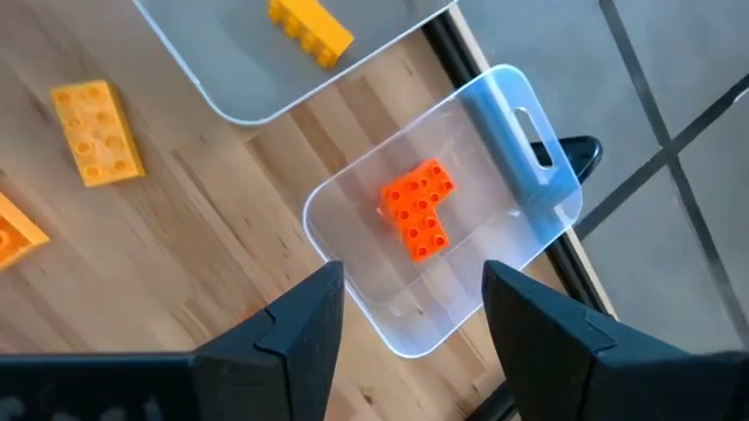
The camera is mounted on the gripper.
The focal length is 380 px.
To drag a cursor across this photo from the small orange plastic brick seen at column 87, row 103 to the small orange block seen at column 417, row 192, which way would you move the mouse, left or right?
Right
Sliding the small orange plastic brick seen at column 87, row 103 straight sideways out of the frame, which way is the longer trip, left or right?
Right
